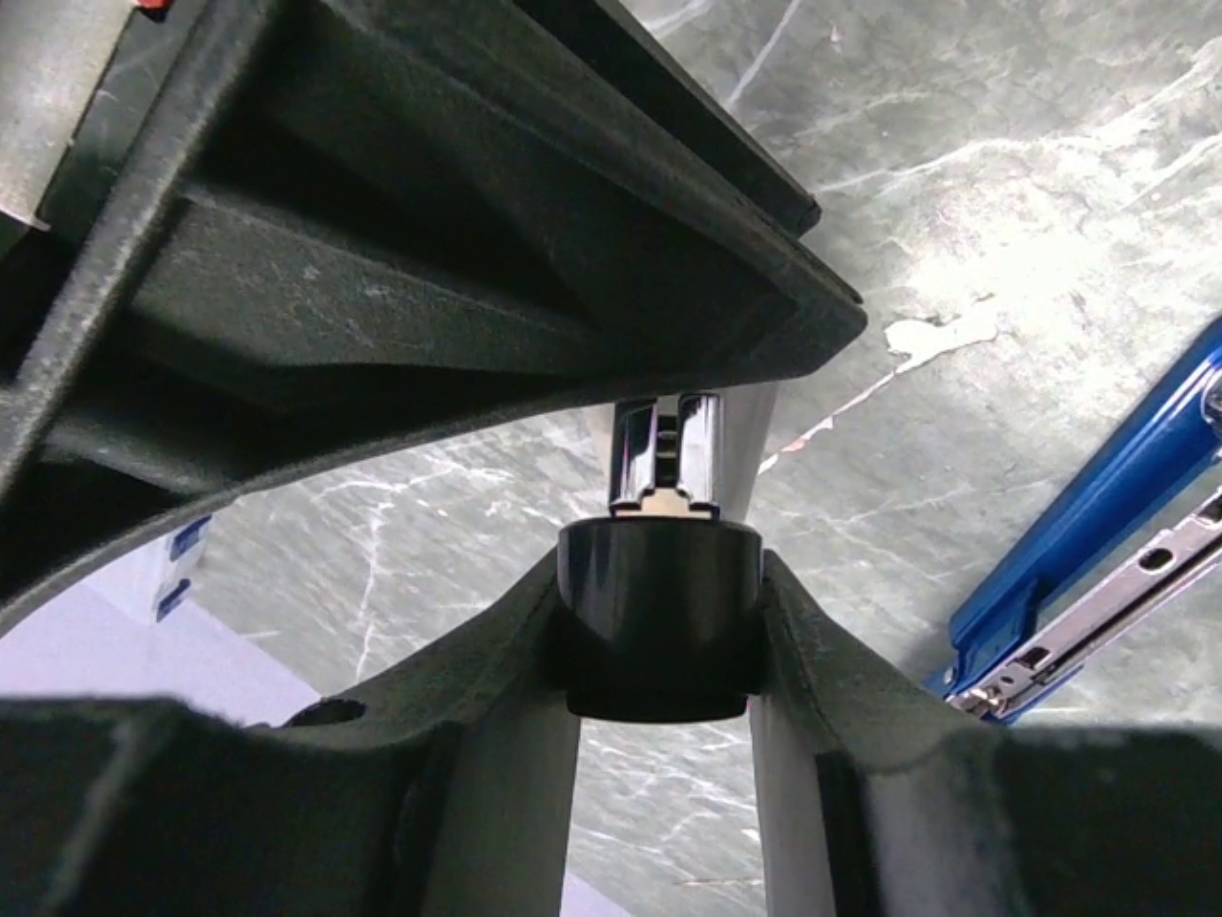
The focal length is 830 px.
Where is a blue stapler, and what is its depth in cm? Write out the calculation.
Pixel: (1211, 467)
Opposite edges: (1096, 455), (1217, 563)
Size in pixels = √((1217 - 1096)² + (563 - 455)²) = 162 px
Actual size ≈ 3.9 cm
Depth = focal length × actual size / size in pixels = 830 × 3.9 / 162 = 20.0 cm
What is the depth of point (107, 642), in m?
0.57
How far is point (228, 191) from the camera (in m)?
0.08
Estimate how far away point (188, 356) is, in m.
0.09
